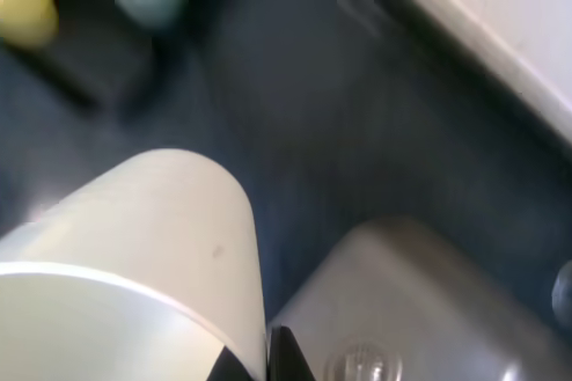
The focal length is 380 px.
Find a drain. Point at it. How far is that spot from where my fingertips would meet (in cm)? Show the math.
Where the fingertips would meet: pixel (262, 346), depth ≈ 9.7 cm
Drain: pixel (364, 371), depth ≈ 38.7 cm
Ahead = object depth − fingertip depth = 38.7 − 9.7 = 29.0 cm
Right of the fingertips ≈ 10.5 cm
Down from the fingertips ≈ 12.8 cm
Total distance = √(ahead² + right² + down²) = √(29.0² + 10.5² + 12.8²) = 33.4 cm
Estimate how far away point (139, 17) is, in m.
0.360
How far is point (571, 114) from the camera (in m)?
0.345
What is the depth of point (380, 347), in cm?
38.9
